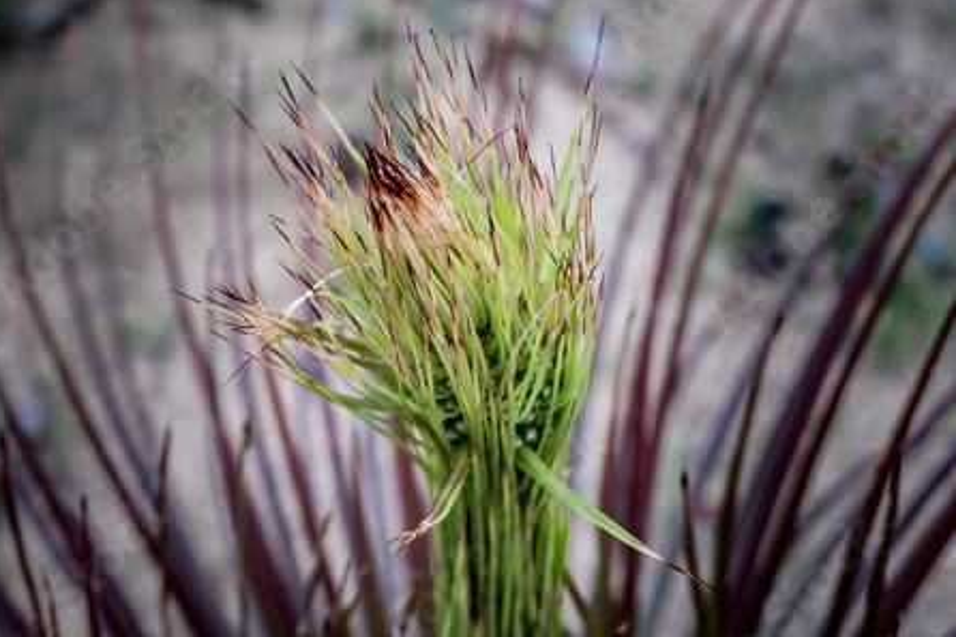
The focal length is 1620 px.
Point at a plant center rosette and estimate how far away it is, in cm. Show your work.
Pixel: (453, 329)
Edge pixels: (414, 46), (521, 629)
Size in pixels = √((521 − 414)² + (629 − 46)²) = 593 px
True size ≈ 26.0 cm
Depth = focal length × true size / size in pixels = 1620 × 26.0 / 593 = 71.0 cm
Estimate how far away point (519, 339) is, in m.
0.680
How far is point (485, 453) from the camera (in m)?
0.716
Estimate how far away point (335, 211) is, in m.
0.710
